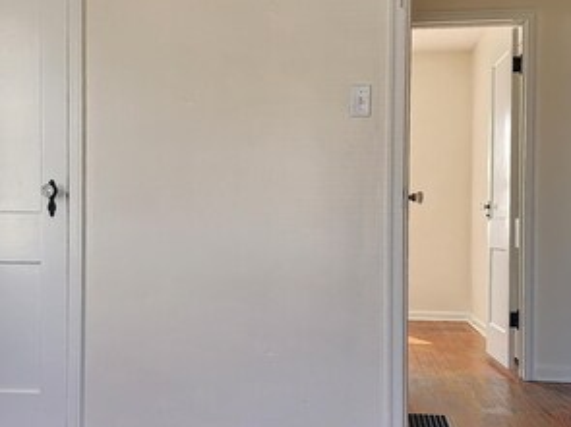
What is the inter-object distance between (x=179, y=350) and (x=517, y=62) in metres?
3.00

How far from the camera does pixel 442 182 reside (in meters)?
8.05

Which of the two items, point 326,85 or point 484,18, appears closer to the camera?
point 326,85

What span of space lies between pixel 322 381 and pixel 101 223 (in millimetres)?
967

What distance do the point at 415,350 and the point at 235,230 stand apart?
326 cm

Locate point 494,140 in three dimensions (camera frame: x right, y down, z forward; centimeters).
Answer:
(139, -49, 581)

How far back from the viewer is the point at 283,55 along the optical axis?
2968 millimetres

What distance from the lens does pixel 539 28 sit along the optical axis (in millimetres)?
4952

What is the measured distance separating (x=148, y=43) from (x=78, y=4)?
0.29m

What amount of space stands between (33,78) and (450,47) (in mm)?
5449

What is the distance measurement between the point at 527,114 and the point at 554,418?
6.07 feet

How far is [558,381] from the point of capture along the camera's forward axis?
15.6ft

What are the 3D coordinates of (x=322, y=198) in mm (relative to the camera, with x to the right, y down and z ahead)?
(124, -52, 2947)

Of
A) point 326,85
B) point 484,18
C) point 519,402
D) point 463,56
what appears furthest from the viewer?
point 463,56

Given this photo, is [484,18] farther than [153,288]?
Yes

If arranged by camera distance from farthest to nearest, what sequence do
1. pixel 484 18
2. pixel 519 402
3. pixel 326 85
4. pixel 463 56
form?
1. pixel 463 56
2. pixel 484 18
3. pixel 519 402
4. pixel 326 85

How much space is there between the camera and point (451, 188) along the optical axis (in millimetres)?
8052

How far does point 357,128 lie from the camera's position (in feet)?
9.64

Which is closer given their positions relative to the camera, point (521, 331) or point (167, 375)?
point (167, 375)

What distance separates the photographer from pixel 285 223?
2.96m

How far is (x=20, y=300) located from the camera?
3.04 meters

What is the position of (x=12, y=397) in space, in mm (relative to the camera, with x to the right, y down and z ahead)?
(-1008, 679, 3037)

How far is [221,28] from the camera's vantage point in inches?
118
